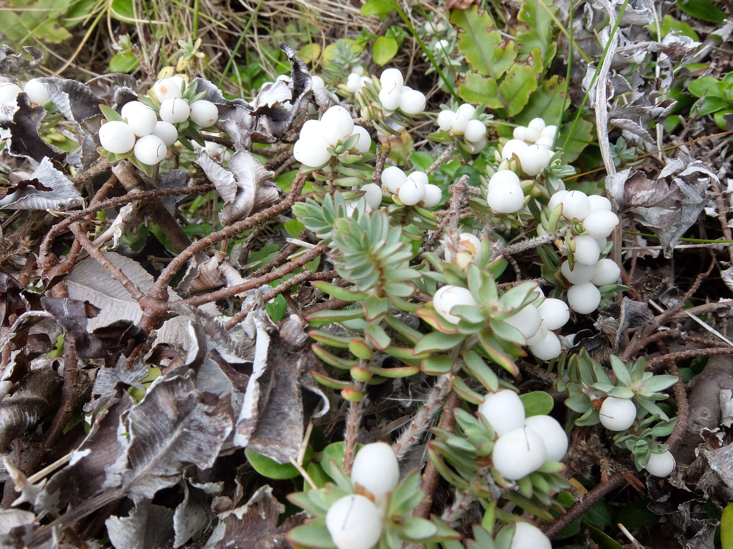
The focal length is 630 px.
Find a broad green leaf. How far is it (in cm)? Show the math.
Position in the image: (482, 42)
Endpoints: (460, 9), (504, 72)
Size in the image = √((504 - 460)² + (72 - 9)²) = 77 px
True size ≈ 1.9 cm
Distance = focal length · true size / size in the image = 630 · 1.9 / 77 = 15.5 cm
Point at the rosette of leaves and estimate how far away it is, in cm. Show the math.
Position in the image: (481, 472)
Endpoints: (432, 431), (563, 507)
Size in the image = √((563 - 432)² + (507 - 431)²) = 151 px
True size ≈ 1.9 cm
Distance = focal length · true size / size in the image = 630 · 1.9 / 151 = 7.9 cm
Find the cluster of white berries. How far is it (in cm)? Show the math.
Position in the image: (587, 247)
Endpoints: (584, 193), (590, 312)
Size in the image = √((590 - 584)² + (312 - 193)²) = 119 px
True size ≈ 2.0 cm
Distance = focal length · true size / size in the image = 630 · 2.0 / 119 = 10.6 cm
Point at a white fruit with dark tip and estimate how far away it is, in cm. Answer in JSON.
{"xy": [376, 469], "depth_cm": 7.2}
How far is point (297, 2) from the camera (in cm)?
20.4
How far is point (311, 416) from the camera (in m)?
0.094
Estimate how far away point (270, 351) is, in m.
0.091
